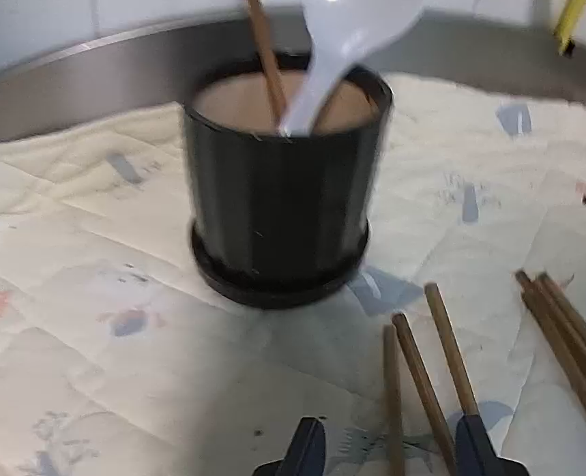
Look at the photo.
- What distance is the quilted cloth near 69,363 from the camera at?
a) 12.0 inches
b) 8.3 inches
- b
- what's the real distance the quilted cloth near 69,363 to pixel 202,467
a) 4.0 inches
b) 6.0 inches
- a
- Find the real distance, not the image one, between pixel 76,462 and the white plastic spoon near 363,15.
a) 19.1 inches
b) 11.0 inches
- b
- Estimate the distance that separates the black utensil holder near 284,185 and pixel 462,48.
a) 20.3 inches
b) 10.9 inches
c) 3.2 inches
d) 5.9 inches
- b
